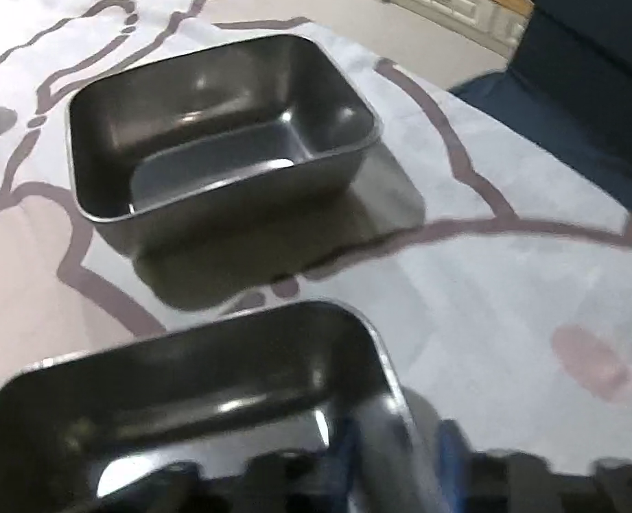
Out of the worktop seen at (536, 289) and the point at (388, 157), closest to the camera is the worktop seen at (536, 289).
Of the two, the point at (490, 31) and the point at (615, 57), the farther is the point at (490, 31).
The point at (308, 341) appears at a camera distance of seventeen centimetres.
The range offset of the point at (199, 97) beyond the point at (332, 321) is ten centimetres.
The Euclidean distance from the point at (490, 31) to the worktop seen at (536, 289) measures one hundred eighty-seven centimetres.
